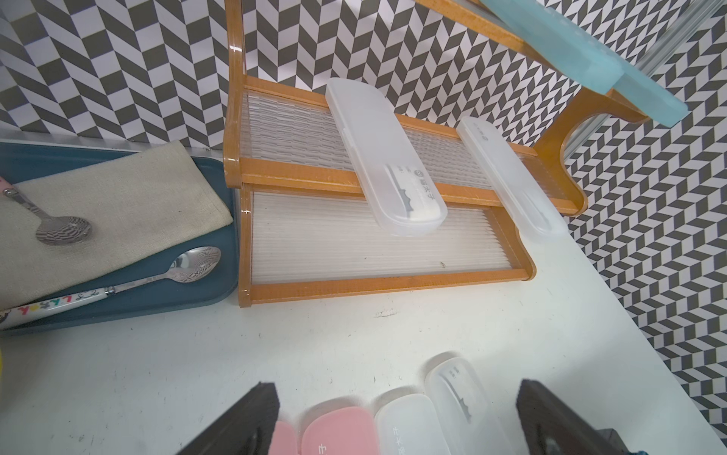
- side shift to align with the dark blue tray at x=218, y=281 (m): left by 0.20
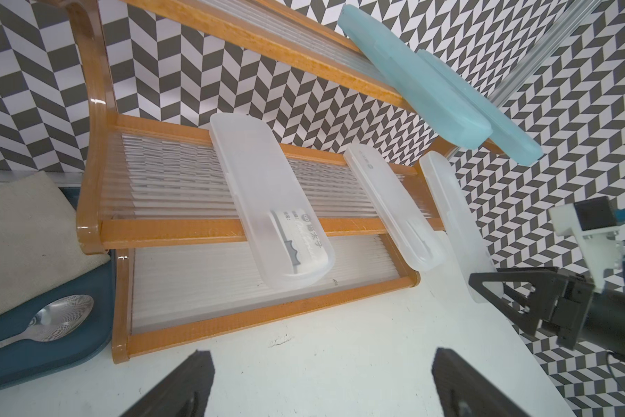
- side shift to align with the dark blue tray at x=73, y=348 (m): left by 0.24
